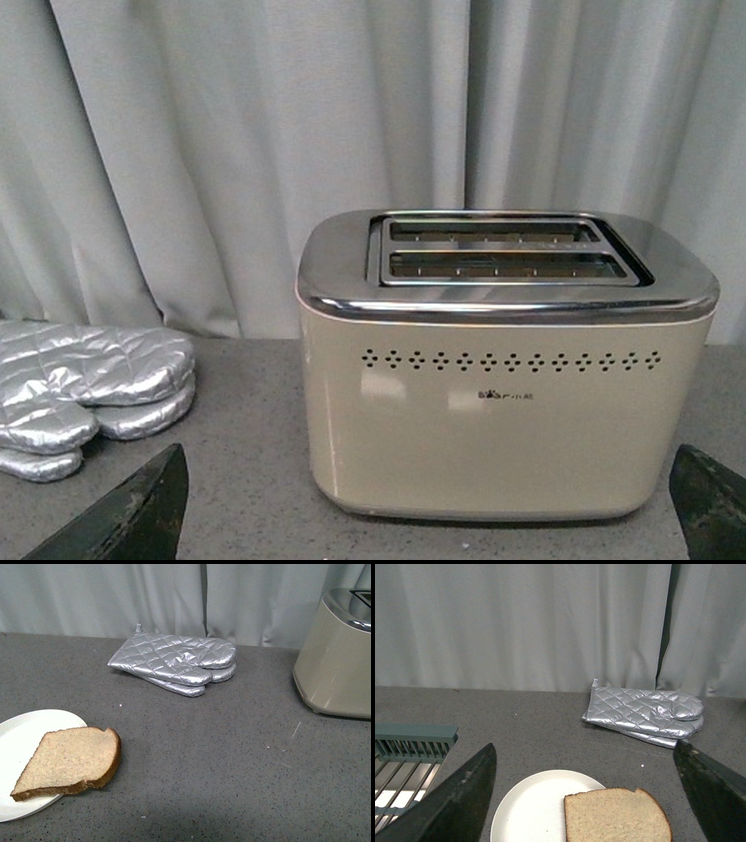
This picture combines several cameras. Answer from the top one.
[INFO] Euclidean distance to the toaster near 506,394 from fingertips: 25.4cm
